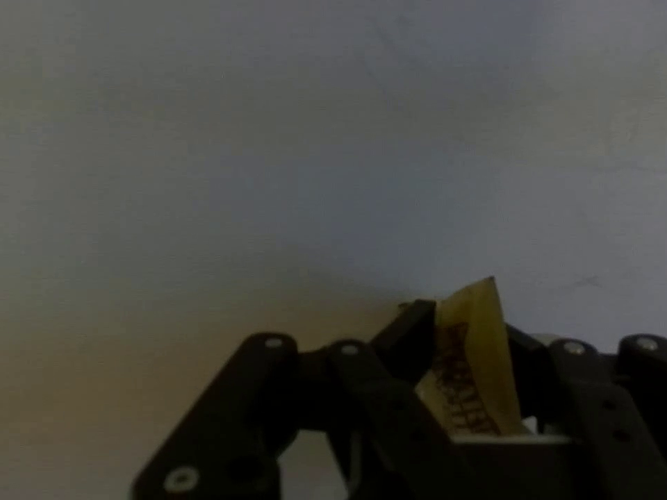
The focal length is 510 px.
the surface at (652, 54) depth estimate (cm): 15
the surface at (192, 36) distance to camera (cm): 15
the small yellowish packet at (471, 367) depth from viewpoint (cm): 13
the surface at (334, 98) observed depth (cm): 15
the surface at (249, 80) observed depth (cm): 15
the surface at (430, 372) depth value (cm): 15
